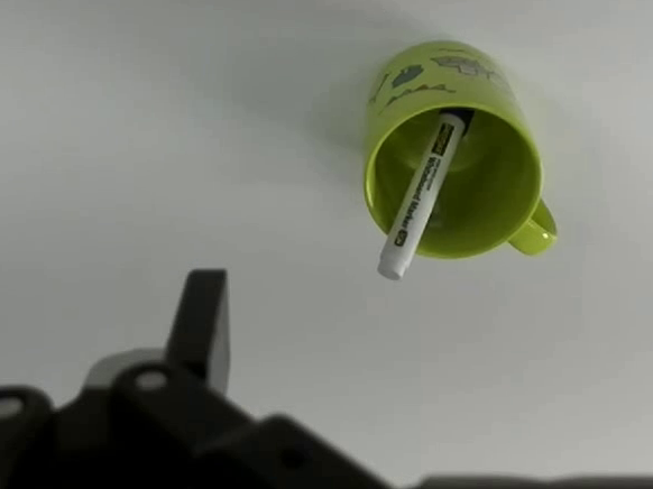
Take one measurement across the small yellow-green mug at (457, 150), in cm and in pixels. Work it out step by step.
Physical size ≈ 11.5 cm
Opposite edges: (452, 42), (462, 256)
Size in pixels = √((462 - 452)² + (256 - 42)²) = 214 px
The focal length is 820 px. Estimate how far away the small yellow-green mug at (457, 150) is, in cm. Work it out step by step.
Depth = focal length × physical size / size in pixels = 820 × 11.5 / 214 = 44.1 cm
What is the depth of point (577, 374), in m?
0.560
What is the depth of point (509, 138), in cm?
44.9
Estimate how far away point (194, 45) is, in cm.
46.8
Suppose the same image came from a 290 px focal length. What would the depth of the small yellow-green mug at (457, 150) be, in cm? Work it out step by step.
Depth = focal length × physical size / size in pixels = 290 × 11.5 / 214 = 15.6 cm
